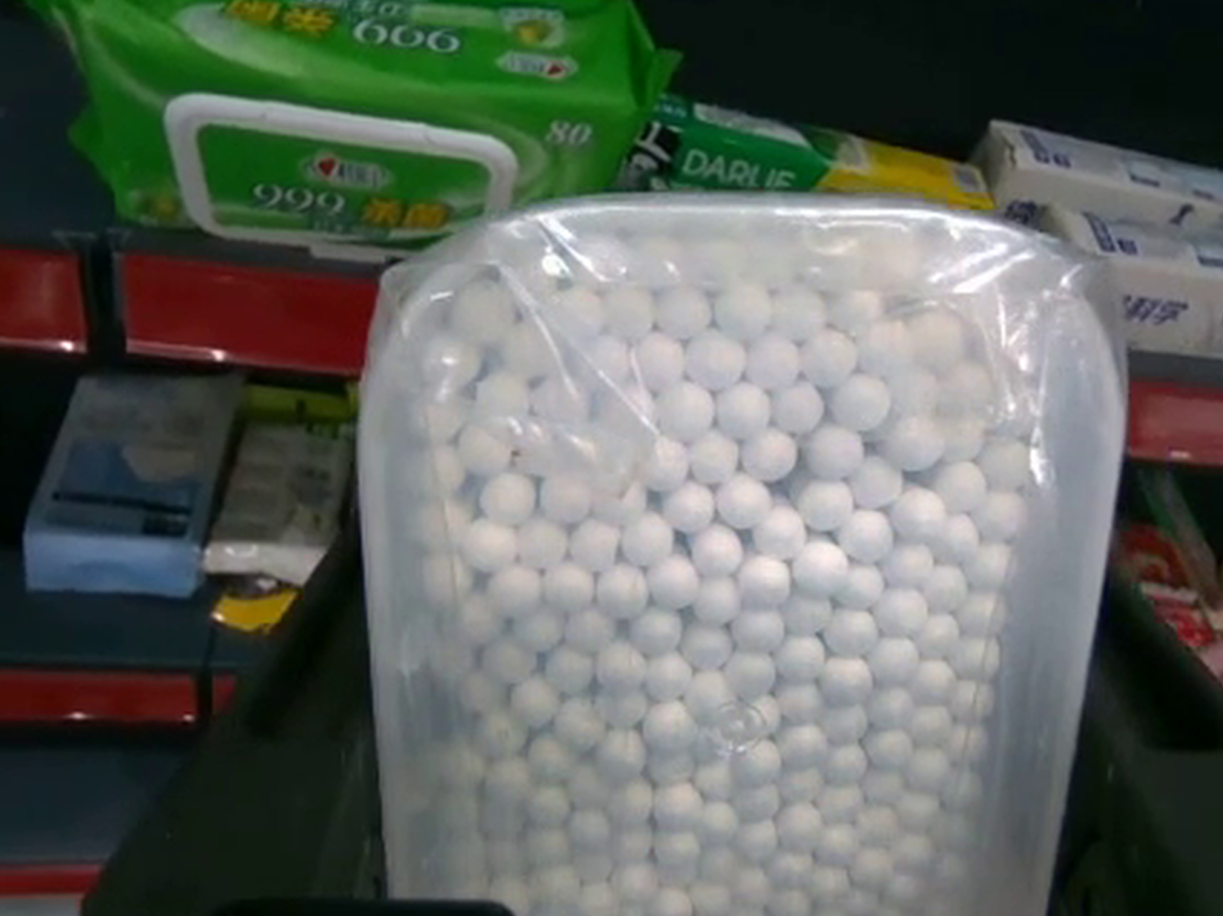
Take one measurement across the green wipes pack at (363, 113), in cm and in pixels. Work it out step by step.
Real span ≈ 18.5 cm
Opposite edges: (87, 113), (647, 113)
Span in the image = 647 - 87 = 560 px
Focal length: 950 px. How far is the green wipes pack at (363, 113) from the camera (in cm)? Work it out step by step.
Depth = focal length · real span / span in the image = 950 · 18.5 / 560 = 31.4 cm
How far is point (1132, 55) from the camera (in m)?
0.62
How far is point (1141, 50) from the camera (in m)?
0.62
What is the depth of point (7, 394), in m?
0.75
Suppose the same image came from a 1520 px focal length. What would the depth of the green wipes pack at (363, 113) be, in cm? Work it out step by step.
Depth = focal length · real span / span in the image = 1520 · 18.5 / 560 = 50.2 cm
